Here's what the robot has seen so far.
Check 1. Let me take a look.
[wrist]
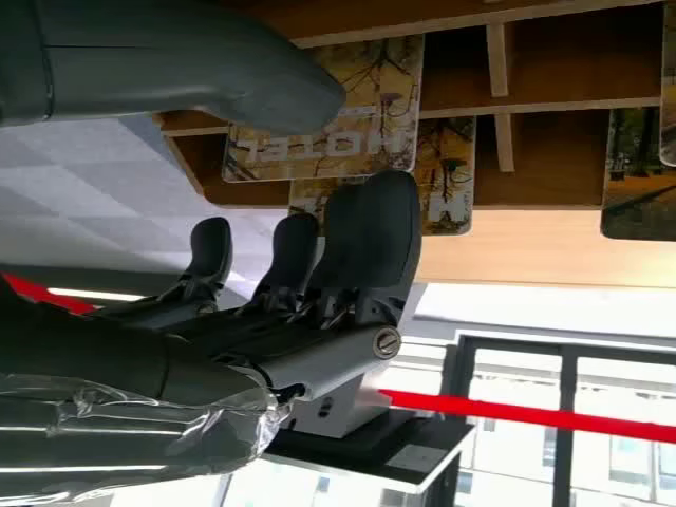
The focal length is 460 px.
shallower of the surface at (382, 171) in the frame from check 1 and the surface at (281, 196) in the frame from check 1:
The surface at (382, 171) in the frame from check 1.
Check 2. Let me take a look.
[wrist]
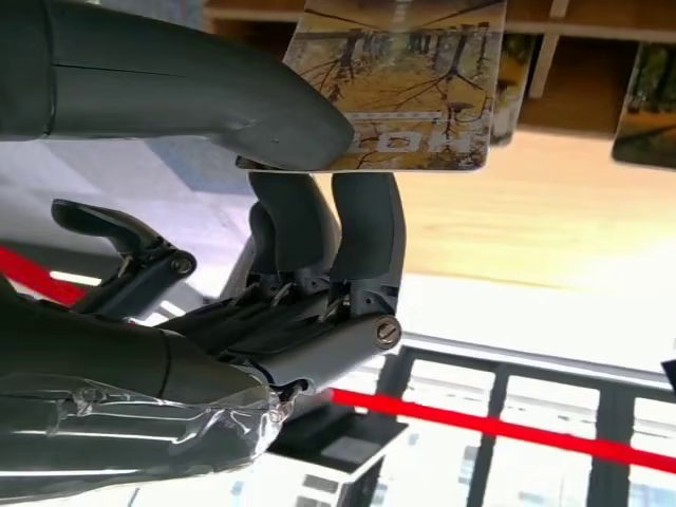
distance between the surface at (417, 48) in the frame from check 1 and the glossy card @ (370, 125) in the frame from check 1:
1 in.
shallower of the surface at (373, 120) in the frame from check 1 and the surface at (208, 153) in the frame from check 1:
The surface at (373, 120) in the frame from check 1.
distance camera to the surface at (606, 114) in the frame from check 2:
6 in.
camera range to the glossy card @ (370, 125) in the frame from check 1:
5 in.
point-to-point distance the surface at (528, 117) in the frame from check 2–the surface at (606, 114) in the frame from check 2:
1 in.
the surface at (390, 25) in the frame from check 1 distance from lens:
4 in.
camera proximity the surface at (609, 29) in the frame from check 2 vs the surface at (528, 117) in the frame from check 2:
The surface at (609, 29) in the frame from check 2.
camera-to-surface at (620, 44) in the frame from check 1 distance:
5 in.
